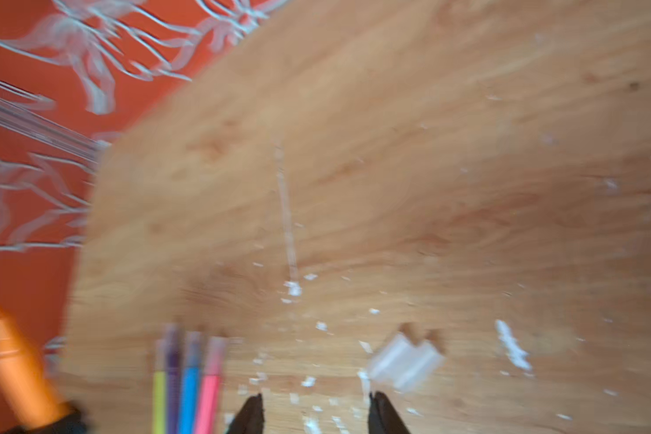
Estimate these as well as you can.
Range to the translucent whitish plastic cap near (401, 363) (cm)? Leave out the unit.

21.2

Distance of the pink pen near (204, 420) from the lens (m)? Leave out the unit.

0.296

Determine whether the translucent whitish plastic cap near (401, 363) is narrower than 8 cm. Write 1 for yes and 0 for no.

1

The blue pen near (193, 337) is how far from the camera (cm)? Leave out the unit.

33.6

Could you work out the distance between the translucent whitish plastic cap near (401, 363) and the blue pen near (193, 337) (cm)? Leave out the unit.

23.7

